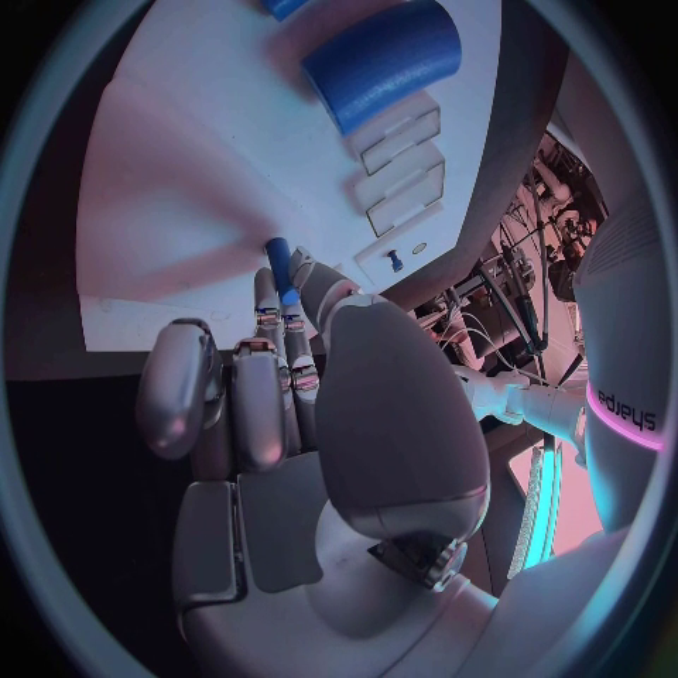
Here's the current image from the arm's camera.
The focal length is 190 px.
Input: The peg @ x=277, y=264 and point x=219, y=218: which of them is farther from the lens?
Output: the peg @ x=277, y=264
Input: How far does point x=366, y=173 lie from the point of view of this shot in inches?
Output: 4.1 inches
Input: Point x=373, y=180 to the peg @ x=277, y=264, how far in inches?
Output: 3.2 inches
Input: point x=373, y=180 or point x=222, y=336 nearer to camera
Output: point x=373, y=180
Input: How far from the camera would you say point x=305, y=215 is in inches?
Output: 5.2 inches
Input: Which one is more distant from the lens: point x=473, y=302 or point x=348, y=256?
Output: point x=473, y=302
